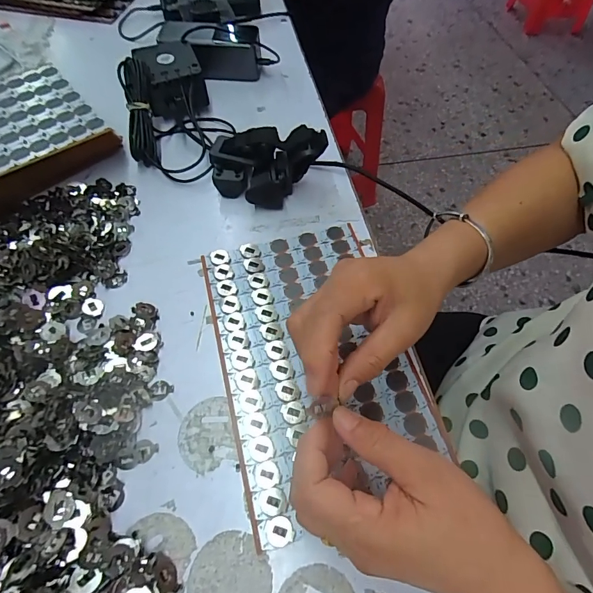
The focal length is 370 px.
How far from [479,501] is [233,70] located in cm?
56.1

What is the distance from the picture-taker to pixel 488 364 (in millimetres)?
354

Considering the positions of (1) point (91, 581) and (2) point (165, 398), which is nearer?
(1) point (91, 581)

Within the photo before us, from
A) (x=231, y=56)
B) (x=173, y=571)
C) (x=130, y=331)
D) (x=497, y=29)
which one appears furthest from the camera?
(x=497, y=29)

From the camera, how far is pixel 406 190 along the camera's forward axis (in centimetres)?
141.5

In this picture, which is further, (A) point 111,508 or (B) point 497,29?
(B) point 497,29

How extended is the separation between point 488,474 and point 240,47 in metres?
0.56

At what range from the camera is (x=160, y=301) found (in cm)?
35.7

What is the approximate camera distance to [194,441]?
29.9 cm

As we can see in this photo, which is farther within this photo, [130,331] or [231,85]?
[231,85]

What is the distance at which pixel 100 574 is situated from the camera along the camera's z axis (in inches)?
9.68

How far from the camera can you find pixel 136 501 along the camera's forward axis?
28.1 cm

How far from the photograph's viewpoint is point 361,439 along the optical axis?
0.22 metres

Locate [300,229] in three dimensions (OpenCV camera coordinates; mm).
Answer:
(6, -71, 395)

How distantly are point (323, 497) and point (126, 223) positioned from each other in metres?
0.33

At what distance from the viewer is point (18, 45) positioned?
57.1cm

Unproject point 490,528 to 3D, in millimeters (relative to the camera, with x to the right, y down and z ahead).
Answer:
(98, 116, 186)

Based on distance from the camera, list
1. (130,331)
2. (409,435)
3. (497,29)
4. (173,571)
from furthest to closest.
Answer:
(497,29), (130,331), (409,435), (173,571)

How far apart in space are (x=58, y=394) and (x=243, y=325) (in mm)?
149

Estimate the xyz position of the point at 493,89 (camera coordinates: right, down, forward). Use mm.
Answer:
(973, -1018, 1749)

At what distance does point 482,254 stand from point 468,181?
4.409ft

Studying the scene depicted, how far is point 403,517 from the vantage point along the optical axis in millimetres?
193

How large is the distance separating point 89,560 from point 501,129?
193.6cm
